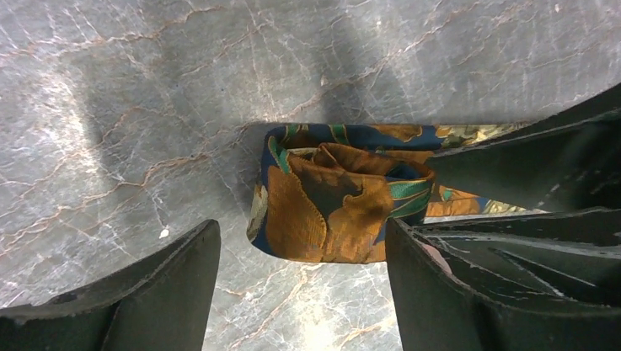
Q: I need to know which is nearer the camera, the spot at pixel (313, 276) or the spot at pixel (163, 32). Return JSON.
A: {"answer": "spot at pixel (163, 32)"}
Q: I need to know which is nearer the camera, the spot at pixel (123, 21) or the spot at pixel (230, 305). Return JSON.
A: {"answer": "spot at pixel (123, 21)"}
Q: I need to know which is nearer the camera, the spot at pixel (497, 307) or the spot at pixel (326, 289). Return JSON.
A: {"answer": "spot at pixel (497, 307)"}
